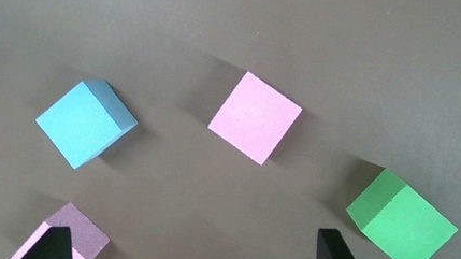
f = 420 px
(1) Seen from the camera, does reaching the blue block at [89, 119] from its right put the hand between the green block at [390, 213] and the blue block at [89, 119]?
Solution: Yes.
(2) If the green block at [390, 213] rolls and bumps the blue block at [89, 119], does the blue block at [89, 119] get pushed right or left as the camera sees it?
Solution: Left.
